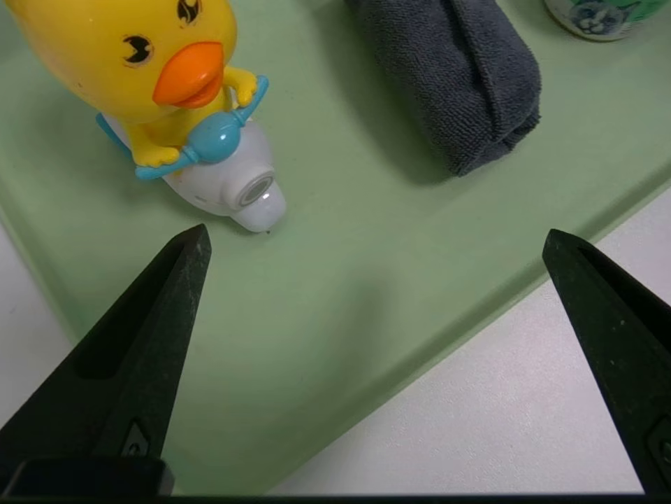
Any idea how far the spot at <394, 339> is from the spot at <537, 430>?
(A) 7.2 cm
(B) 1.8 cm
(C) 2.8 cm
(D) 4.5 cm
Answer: A
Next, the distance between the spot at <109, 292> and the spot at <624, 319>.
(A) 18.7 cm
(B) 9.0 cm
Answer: A
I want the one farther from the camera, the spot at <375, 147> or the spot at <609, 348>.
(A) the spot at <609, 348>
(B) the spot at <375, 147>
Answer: B
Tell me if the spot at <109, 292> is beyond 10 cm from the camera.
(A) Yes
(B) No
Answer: A
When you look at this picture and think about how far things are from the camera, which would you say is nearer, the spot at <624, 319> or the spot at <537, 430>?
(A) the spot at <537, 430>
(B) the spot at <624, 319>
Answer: B
